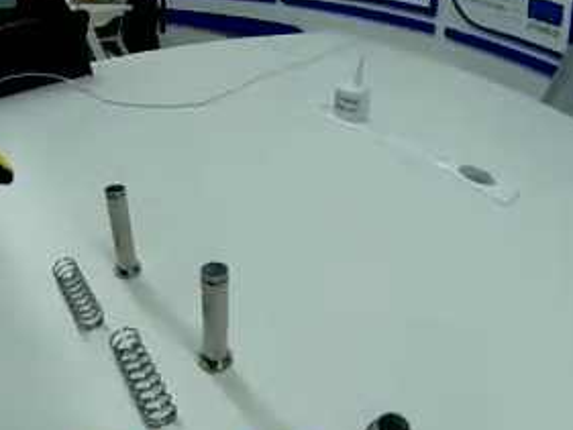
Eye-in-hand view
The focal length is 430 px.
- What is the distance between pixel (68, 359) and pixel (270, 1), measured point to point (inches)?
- 125.2 in.
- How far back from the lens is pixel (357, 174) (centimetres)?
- 38.5 cm.
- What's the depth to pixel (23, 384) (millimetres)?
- 165 mm.
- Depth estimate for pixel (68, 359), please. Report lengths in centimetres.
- 18.3 cm.
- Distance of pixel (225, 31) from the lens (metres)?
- 3.414 m.
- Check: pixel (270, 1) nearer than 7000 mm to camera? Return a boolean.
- True
